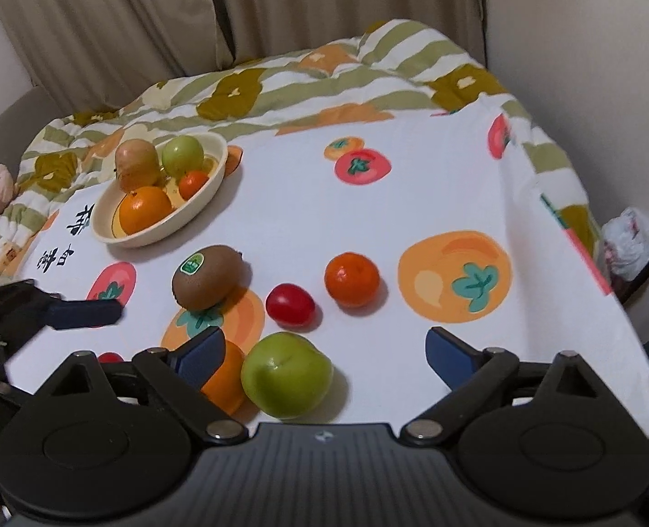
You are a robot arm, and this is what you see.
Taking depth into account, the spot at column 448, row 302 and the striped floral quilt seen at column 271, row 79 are 90 centimeters apart.
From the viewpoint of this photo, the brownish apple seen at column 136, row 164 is 36 centimeters away.
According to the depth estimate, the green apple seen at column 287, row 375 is 18 centimeters from the camera.
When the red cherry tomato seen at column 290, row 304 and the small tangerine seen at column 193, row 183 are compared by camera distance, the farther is the small tangerine.
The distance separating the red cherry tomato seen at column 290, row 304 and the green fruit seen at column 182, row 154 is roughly 25 centimeters.
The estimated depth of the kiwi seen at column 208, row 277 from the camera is 25 centimeters.
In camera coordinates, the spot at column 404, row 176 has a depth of 33 centimeters.
